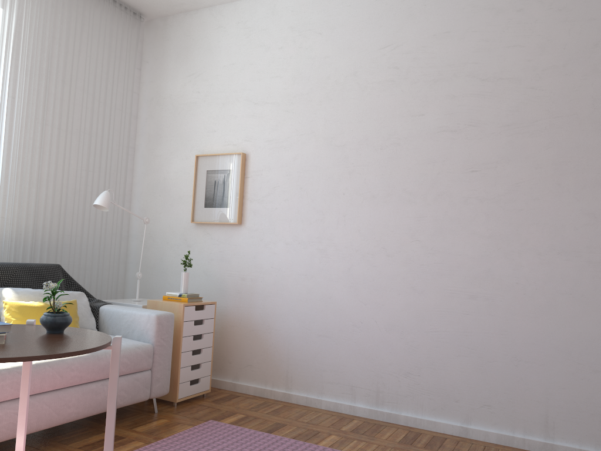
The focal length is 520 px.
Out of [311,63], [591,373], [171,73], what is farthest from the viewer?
[171,73]

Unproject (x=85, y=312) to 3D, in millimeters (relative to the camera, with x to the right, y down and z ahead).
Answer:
(-1285, 468, 3117)

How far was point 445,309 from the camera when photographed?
310 cm

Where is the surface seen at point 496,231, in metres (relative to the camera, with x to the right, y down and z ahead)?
(1.13, -0.02, 3.00)

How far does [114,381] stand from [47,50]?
2.80m

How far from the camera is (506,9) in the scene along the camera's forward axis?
121 inches

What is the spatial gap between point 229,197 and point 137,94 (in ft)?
4.41

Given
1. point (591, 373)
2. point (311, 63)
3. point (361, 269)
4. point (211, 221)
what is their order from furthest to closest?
point (211, 221) → point (311, 63) → point (361, 269) → point (591, 373)

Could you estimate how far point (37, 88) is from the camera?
136 inches

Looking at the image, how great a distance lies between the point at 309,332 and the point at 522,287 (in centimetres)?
137

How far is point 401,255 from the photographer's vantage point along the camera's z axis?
3248 millimetres

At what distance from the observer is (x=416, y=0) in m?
3.32

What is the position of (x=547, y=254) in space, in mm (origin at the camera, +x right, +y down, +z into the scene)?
(1364, 110, 2870)

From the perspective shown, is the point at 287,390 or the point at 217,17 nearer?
the point at 287,390

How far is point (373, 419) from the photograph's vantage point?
10.6 ft

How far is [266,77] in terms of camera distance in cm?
381

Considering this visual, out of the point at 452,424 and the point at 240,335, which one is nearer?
the point at 452,424

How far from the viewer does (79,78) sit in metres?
3.76

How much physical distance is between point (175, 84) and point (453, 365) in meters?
2.98

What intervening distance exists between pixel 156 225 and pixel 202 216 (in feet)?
1.62

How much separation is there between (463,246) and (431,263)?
22 cm

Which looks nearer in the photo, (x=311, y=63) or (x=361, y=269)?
(x=361, y=269)

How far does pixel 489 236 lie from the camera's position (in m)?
3.02
